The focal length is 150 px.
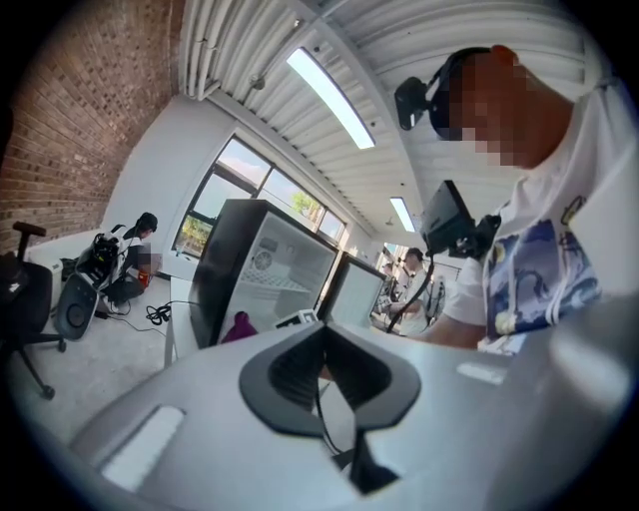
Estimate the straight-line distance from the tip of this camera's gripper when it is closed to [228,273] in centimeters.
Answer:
30.8

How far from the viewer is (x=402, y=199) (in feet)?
6.707

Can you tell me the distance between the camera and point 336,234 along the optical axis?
4214mm

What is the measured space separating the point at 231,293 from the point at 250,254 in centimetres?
10.6

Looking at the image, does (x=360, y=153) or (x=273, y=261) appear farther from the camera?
(x=360, y=153)

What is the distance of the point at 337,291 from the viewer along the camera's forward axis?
0.600 metres

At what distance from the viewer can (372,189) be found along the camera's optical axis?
2739 mm

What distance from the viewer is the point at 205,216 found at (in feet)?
6.805

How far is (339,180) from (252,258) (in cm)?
283.7

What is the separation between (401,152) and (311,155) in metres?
1.628

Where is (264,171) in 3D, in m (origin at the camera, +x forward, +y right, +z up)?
(2.528, -1.070, 1.468)

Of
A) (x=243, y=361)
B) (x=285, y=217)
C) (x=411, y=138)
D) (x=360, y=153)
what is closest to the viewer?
(x=243, y=361)

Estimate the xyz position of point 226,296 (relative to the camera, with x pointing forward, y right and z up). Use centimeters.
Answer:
(31.1, -22.4, -11.1)

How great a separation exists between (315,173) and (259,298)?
2.813 meters

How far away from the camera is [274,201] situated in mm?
2835

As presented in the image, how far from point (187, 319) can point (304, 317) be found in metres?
0.454

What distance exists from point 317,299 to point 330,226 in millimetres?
3500

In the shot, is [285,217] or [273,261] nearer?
[285,217]

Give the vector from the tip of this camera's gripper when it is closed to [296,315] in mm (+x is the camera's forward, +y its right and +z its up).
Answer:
(177, -59, -80)

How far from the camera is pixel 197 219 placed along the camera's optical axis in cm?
198.5

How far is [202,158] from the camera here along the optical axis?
1.673 m

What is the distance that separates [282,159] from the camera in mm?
2429

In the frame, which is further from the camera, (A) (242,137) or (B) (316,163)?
(B) (316,163)

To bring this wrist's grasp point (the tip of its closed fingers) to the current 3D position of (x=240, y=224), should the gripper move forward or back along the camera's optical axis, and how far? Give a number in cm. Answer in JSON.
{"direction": "forward", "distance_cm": 24.9}

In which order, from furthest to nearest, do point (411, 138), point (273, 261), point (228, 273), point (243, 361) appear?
point (411, 138) > point (273, 261) > point (228, 273) > point (243, 361)

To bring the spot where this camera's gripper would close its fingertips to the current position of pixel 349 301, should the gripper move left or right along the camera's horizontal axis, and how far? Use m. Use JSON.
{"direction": "right", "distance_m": 0.127}

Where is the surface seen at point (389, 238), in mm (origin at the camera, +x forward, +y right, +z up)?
(4031, 1919, 334)
